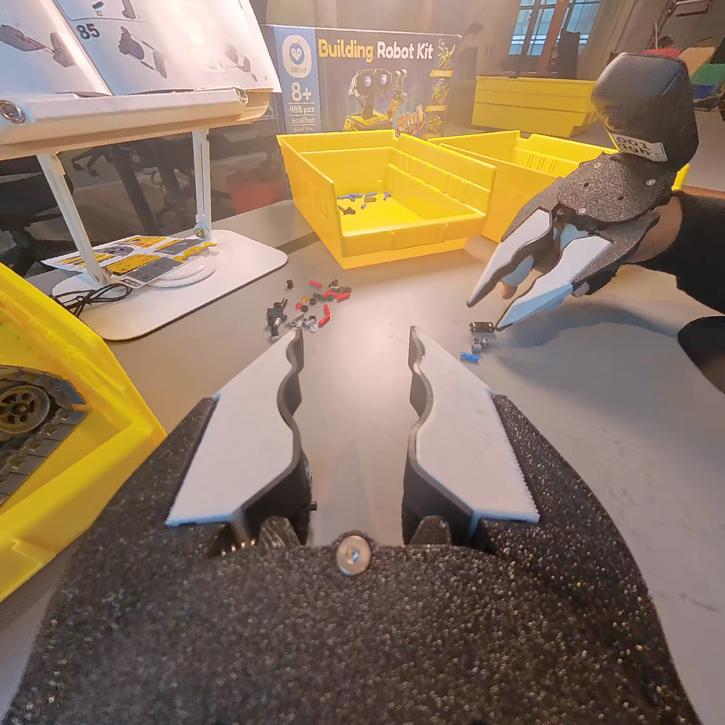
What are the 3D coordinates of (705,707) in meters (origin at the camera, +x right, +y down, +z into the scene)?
(0.145, 0.146, 0.128)

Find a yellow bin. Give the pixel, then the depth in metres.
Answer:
[386, 204], 0.563 metres

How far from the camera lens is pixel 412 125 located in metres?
0.573

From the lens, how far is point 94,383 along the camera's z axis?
176 mm

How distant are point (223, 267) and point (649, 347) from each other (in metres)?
0.471

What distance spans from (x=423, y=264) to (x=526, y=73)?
154.7 centimetres

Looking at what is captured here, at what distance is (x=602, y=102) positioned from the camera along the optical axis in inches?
7.68

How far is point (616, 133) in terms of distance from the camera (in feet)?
0.718

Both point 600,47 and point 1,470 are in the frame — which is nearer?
point 1,470

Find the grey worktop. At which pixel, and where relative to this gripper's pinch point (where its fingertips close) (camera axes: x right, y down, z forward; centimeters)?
(604, 423), offset (18.3, 6.1, 7.8)

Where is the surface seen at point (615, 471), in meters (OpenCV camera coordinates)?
(0.169, 0.073, 0.203)

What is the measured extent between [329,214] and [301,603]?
1.226 ft

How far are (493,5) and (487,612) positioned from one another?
86.9cm

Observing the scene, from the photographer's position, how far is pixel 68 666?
4.3cm

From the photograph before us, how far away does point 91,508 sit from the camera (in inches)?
5.81

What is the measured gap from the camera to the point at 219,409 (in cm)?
8.8

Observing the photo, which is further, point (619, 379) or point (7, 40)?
point (619, 379)

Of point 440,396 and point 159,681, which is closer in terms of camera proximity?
point 159,681

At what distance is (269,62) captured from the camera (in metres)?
0.344
